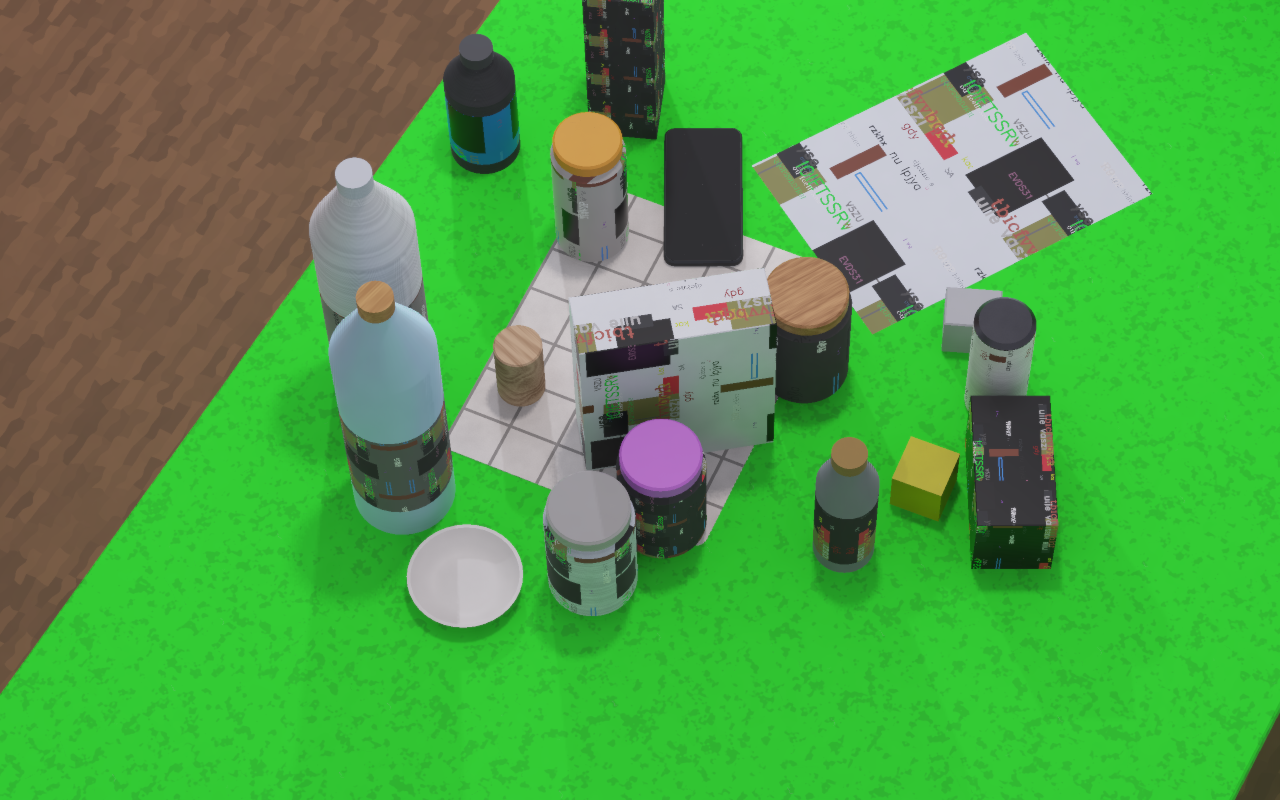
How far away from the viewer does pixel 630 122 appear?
318.1cm

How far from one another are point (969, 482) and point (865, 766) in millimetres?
272

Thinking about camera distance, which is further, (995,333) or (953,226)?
(953,226)

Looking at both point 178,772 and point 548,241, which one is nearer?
point 178,772

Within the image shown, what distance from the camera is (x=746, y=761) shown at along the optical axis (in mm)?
2879

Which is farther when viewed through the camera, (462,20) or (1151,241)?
(462,20)

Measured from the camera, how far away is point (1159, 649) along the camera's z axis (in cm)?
292.4

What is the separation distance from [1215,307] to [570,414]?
22.87 inches

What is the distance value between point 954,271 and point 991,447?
0.240 meters

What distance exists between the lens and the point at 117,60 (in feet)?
13.246

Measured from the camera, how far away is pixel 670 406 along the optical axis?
2950 millimetres

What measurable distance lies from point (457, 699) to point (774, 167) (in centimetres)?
60.1

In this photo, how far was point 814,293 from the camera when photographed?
116.57 inches

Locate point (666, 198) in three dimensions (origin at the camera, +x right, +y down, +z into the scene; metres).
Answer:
(0.024, -0.182, 3.155)

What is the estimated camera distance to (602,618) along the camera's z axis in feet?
9.675

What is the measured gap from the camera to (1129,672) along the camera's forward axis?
291.4 centimetres

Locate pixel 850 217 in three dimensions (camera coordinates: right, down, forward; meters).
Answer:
(0.190, -0.165, 3.152)
